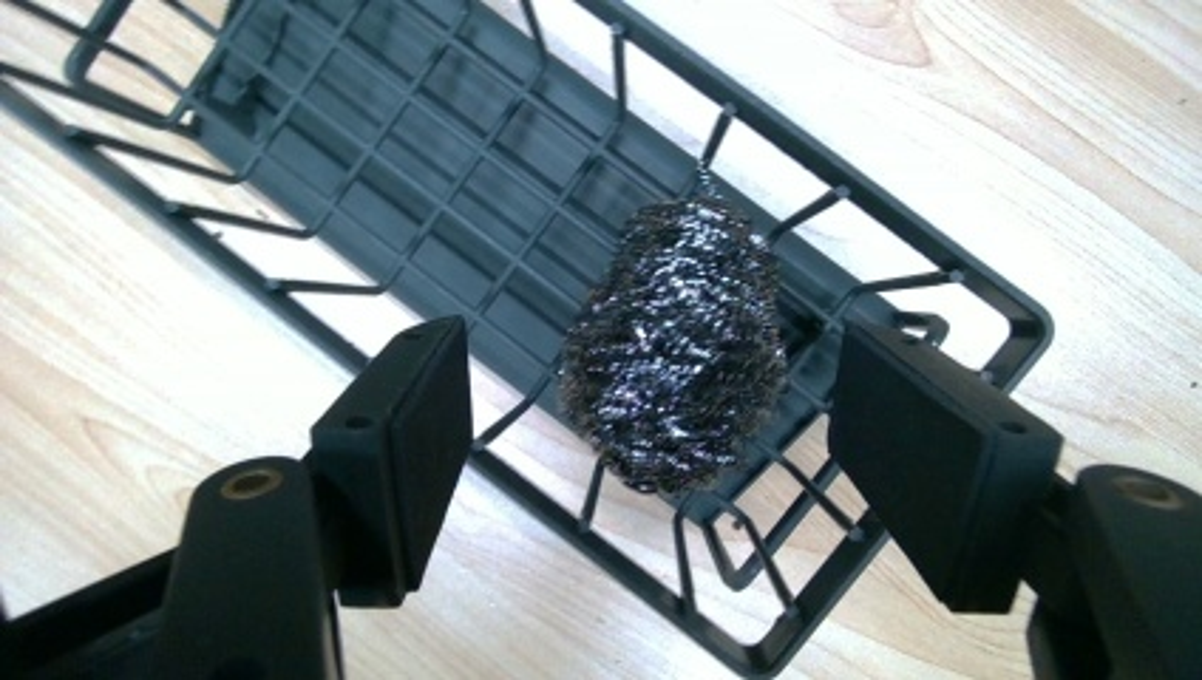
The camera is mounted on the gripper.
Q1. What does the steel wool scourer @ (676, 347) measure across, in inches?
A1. I'd estimate 2.3 inches.

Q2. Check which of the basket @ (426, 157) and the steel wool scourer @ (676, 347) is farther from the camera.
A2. Farther: the basket

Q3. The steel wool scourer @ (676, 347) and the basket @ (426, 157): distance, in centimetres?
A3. It's about 11.6 centimetres.

